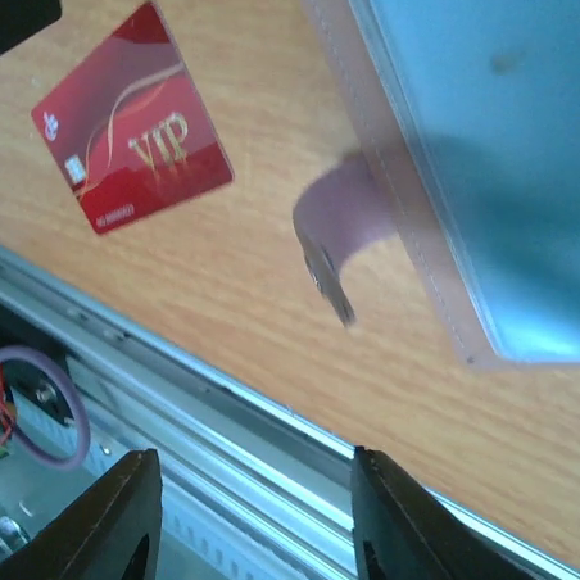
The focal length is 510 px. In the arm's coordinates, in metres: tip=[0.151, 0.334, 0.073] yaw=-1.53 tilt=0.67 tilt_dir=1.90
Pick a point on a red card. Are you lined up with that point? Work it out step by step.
Red card: pixel (126, 128)
Going straight down, the gripper lands at: (400, 310)
Gap right in the image ≈ -0.100 m
Gap up in the image ≈ 0.031 m
Image right, in the arm's axes = (cos(yaw), sin(yaw)) = (cos(-1.53), sin(-1.53)) = (0.041, -0.999)
Image up, in the arm's axes = (-sin(yaw), cos(yaw)) = (0.999, 0.041)
Move = gap right · image right + gap up · image up = -0.100 · (0.041, -0.999) + 0.031 · (0.999, 0.041) = (0.027, 0.101) m
Goal = tip + move = (0.151, 0.334) + (0.027, 0.101) = (0.178, 0.435) m
Distance to move = √(0.027² + 0.101²) = 0.105 m
Lined up (within 0.02 m)? 0.105 ≥ 0.02, so no
